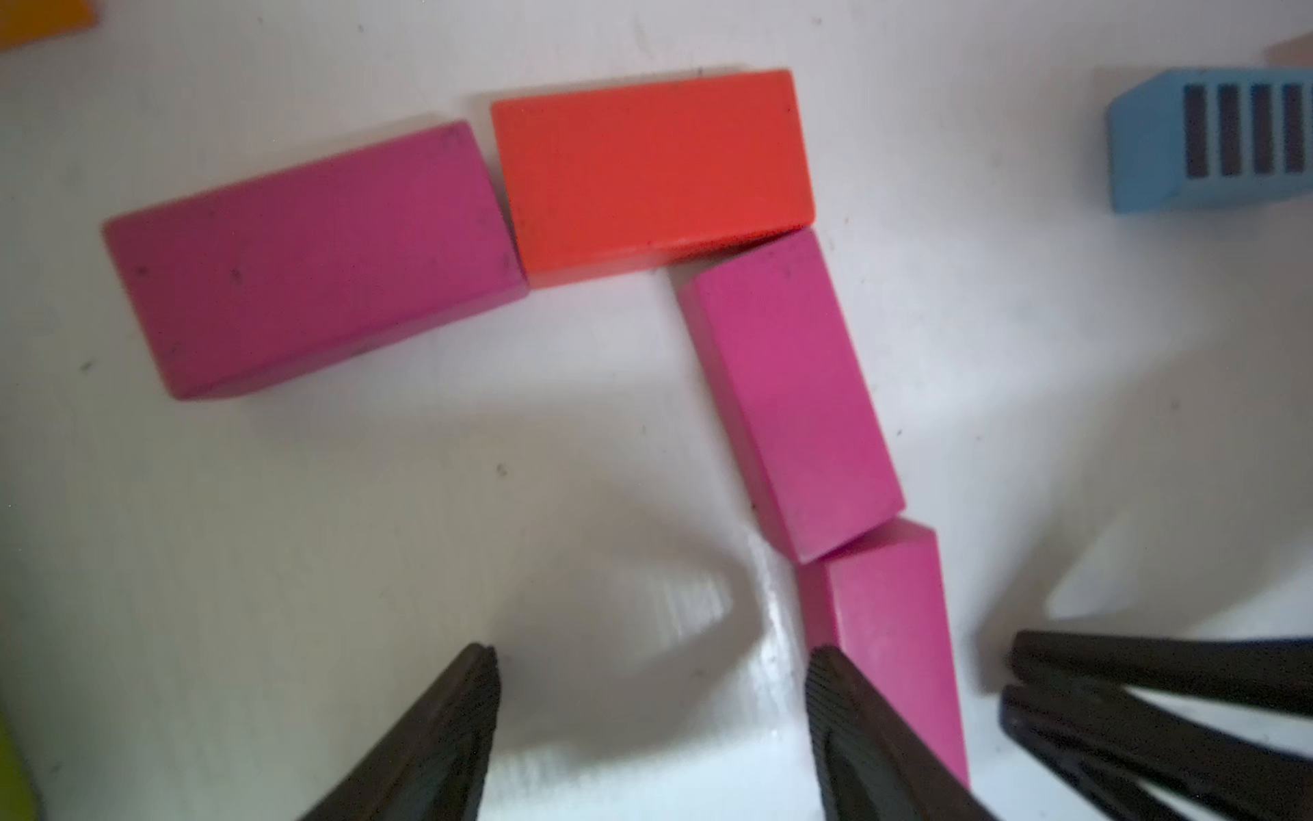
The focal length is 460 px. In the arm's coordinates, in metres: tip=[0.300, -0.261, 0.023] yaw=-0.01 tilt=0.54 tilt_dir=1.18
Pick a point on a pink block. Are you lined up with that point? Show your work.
Pink block: pixel (887, 641)
Spot straight below the gripper: (647, 648)
Gap right in the picture ~ 0.050 m
Gap up in the picture ~ 0.003 m
Picture right, in the arm's axes = (cos(yaw), sin(yaw)) = (cos(-0.01), sin(-0.01)) = (1.000, -0.010)
Picture up, in the arm's axes = (-sin(yaw), cos(yaw)) = (0.010, 1.000)
Move = gap right * picture right + gap up * picture up = 0.050 * (1.000, -0.010) + 0.003 * (0.010, 1.000) = (0.050, 0.003) m
New position = tip + move = (0.300, -0.261) + (0.050, 0.003) = (0.350, -0.258) m
Distance to move = sqrt(0.050**2 + 0.003**2) = 0.050 m
Lined up (within 0.02 m)? 0.050 >= 0.02, so no
